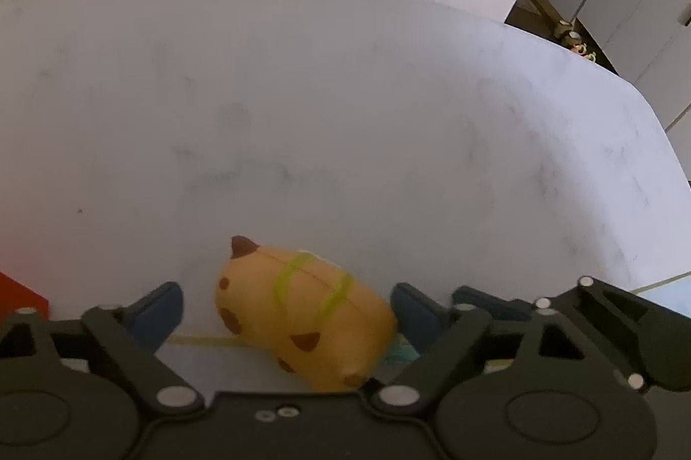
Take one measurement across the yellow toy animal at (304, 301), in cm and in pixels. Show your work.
Actual size ≈ 4.0 cm
Edges: (273, 351), (328, 263)
Apparent size = √((328 − 273)² + (351 − 263)²) = 104 px
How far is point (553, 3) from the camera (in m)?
1.86
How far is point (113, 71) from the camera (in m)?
0.23
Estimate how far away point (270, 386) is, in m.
0.16
